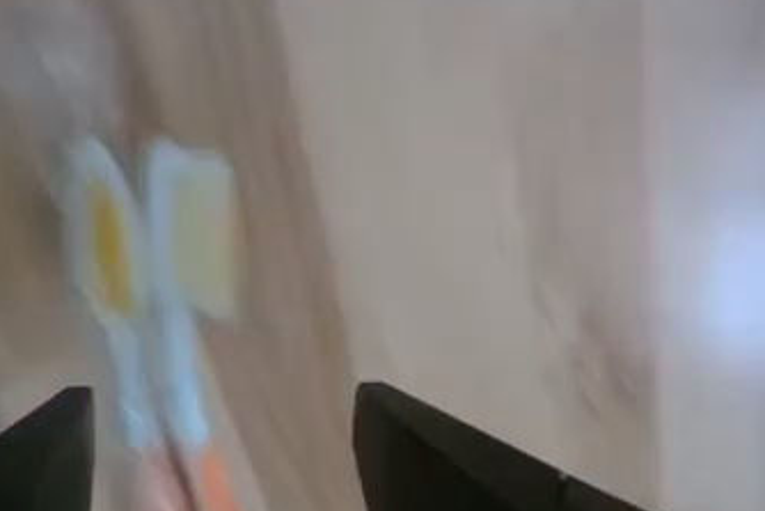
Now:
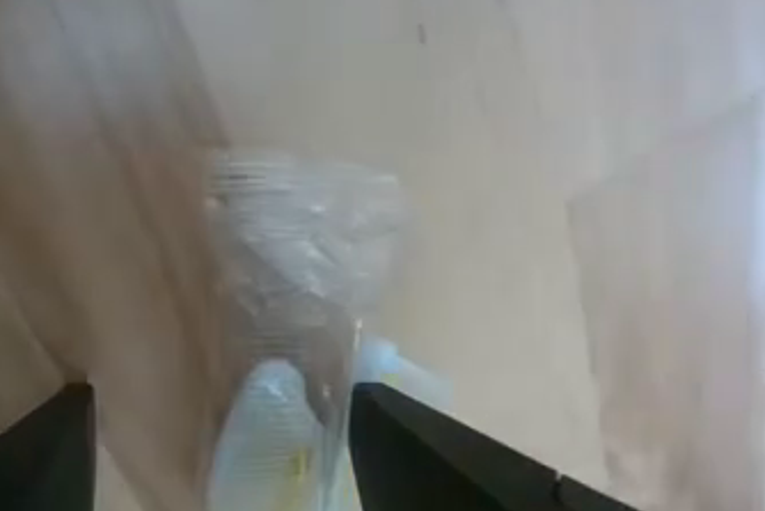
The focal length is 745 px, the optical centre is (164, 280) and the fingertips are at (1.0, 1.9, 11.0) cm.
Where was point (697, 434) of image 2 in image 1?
[604, 287]
